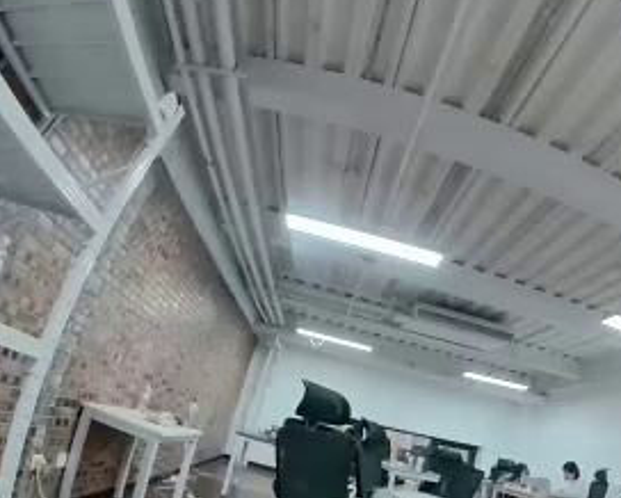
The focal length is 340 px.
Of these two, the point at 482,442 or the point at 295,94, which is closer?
the point at 295,94

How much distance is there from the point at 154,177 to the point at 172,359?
1560 mm

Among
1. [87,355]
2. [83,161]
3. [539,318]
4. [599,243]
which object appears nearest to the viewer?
[83,161]

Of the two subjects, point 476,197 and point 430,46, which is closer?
point 430,46

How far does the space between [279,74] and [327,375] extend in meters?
3.36

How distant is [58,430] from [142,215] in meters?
1.35

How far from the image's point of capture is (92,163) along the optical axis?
1642 millimetres

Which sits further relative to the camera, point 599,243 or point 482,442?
point 482,442

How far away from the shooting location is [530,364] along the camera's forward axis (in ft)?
12.30

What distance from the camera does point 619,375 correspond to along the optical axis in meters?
3.13

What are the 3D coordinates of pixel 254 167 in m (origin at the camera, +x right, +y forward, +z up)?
(-0.465, 2.946, 0.677)

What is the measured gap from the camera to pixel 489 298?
10.217ft

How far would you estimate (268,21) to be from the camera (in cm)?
184.1

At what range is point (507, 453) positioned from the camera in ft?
11.35

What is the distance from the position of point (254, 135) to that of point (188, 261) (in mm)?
1124

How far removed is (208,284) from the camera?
10.911 feet

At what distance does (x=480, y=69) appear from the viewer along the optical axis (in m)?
1.69

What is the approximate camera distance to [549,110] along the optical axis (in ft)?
5.47

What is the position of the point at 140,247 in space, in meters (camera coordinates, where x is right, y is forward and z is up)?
(-1.091, 2.190, 0.038)

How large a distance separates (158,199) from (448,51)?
1.87m

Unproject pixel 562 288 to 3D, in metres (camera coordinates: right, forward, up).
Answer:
(2.501, 2.888, -0.294)

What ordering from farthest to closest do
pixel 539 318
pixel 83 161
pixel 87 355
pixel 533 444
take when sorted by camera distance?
pixel 533 444 → pixel 539 318 → pixel 87 355 → pixel 83 161

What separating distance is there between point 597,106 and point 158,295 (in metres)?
3.04
